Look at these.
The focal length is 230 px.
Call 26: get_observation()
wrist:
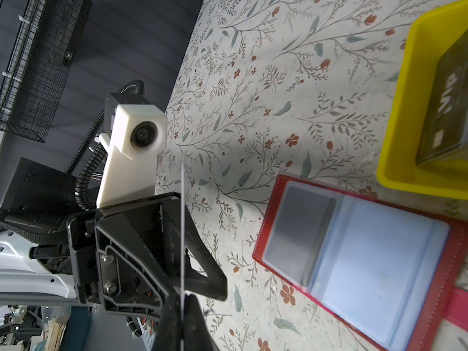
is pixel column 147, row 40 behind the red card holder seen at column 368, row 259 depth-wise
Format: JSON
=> {"answer": true}
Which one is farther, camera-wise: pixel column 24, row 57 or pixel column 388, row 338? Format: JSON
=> {"answer": "pixel column 24, row 57"}
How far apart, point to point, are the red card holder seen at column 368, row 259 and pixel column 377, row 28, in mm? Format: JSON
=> {"answer_mm": 220}
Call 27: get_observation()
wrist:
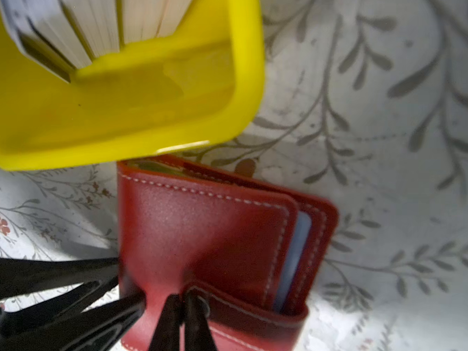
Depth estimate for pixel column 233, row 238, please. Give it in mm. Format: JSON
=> {"answer_mm": 85}
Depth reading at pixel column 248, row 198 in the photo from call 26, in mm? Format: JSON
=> {"answer_mm": 344}
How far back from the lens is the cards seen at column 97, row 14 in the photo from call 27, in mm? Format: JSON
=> {"answer_mm": 50}
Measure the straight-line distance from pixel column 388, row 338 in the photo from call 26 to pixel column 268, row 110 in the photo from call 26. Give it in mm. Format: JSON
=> {"answer_mm": 266}
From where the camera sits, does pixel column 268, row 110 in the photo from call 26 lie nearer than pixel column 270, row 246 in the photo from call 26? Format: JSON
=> {"answer": false}
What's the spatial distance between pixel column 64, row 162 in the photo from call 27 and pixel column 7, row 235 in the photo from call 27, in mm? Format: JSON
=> {"answer_mm": 146}
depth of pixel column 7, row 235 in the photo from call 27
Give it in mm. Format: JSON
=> {"answer_mm": 139}
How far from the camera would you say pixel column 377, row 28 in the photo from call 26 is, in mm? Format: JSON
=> {"answer_mm": 282}
